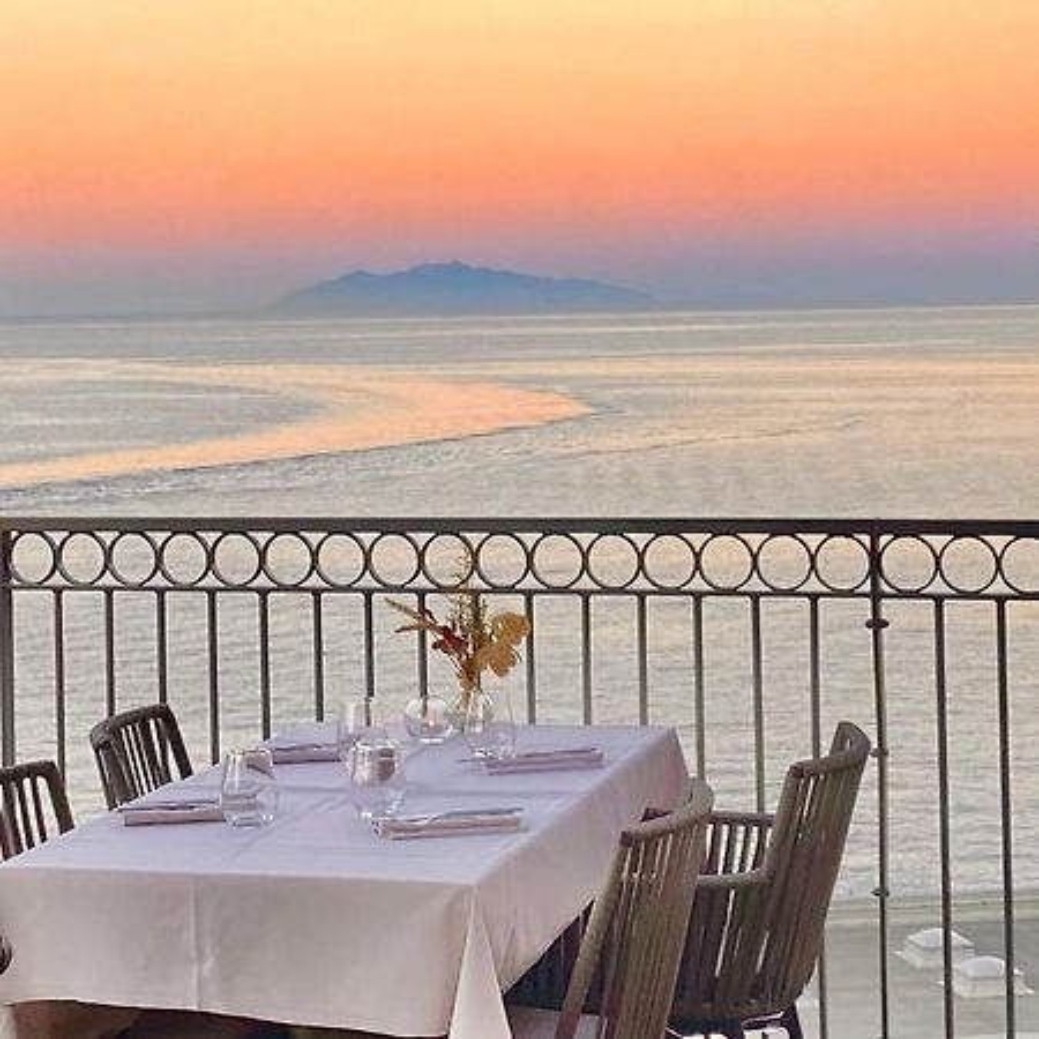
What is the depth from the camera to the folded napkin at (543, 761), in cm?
457.4
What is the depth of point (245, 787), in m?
4.062
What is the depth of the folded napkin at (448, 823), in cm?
395.1
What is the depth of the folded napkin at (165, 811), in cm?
409.4
